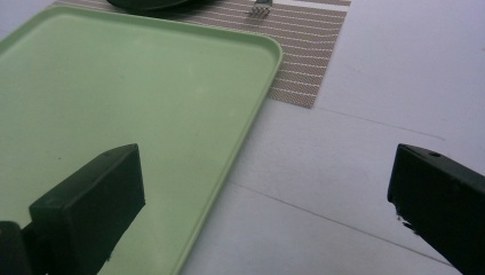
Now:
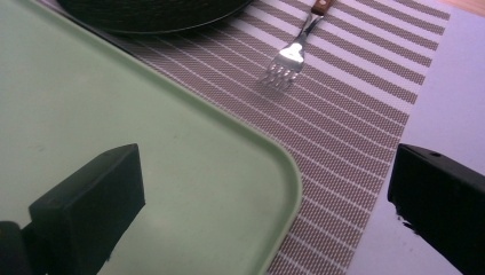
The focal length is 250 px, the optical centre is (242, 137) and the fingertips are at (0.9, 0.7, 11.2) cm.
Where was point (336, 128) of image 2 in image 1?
[300, 28]
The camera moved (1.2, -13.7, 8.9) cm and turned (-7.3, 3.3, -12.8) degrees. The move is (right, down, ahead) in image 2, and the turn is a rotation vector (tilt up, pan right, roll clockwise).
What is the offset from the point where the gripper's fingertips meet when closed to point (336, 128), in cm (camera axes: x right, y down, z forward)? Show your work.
In image 1: (300, 28)
Lens distortion: small
Without the rotation = (300, 28) rotated by (7.3, -3.3, 12.8) degrees = (316, 5)
Parallax in y = 5 - 128 = -123 px
Pixels from centre = 5 - 137 = -132 px
Depth = (focal length * move down - pixels from centre * move ahead) / parallax = (250 * (-13.7) - (-132) * 8.9) / (-123) = (-3425 - (-1174.8)) / (-123) = -2250.2 / (-123) = 18.3 cm
Right of the camera = (x - centre x) * depth / focal length = (336 - 242) * 18.3 / 250 = 6.9 cm
Down from the camera = (y - centre y) * depth / focal length = (128 - 137) * 18.3 / 250 = -0.7 cm
Offset = (right, down, depth) - fingertips = (6.9, -0.7, 18.3) - (0.9, 0.7, 11.2) = (6.0, -1.4, 7.1) cm
Between the fingers? no
